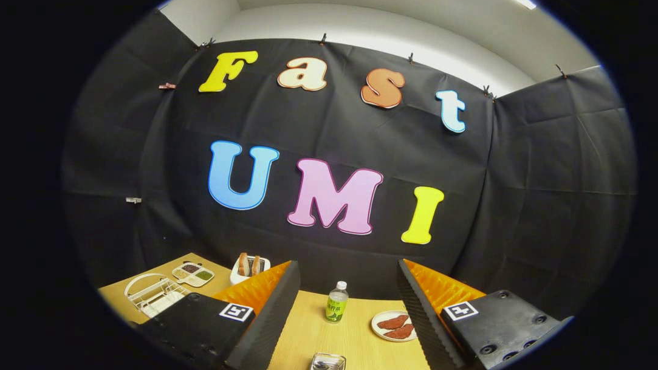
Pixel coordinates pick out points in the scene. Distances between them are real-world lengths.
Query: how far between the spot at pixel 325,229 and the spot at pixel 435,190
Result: 51.8 cm.
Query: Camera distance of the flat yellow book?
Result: Not in view.
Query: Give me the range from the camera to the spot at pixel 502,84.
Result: 85.6 cm.
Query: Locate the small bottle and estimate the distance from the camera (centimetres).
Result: 336,302, 48.6 cm
